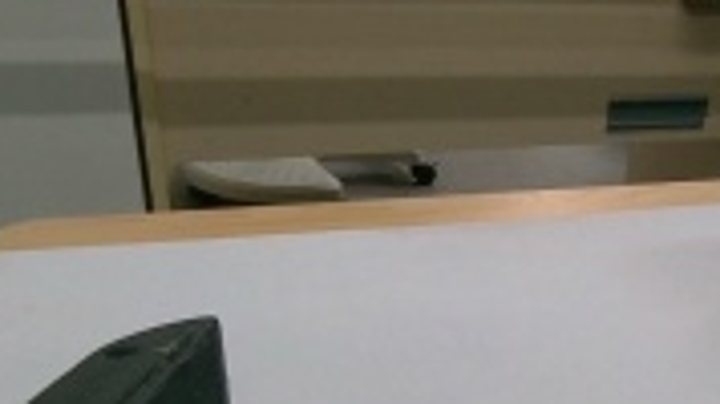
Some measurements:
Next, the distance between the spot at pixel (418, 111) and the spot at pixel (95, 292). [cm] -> 118.8
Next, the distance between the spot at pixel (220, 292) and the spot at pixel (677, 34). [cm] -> 137.7
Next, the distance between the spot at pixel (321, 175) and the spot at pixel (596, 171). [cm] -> 67.8
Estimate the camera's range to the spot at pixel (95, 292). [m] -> 0.399
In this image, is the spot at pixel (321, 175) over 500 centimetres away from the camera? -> no
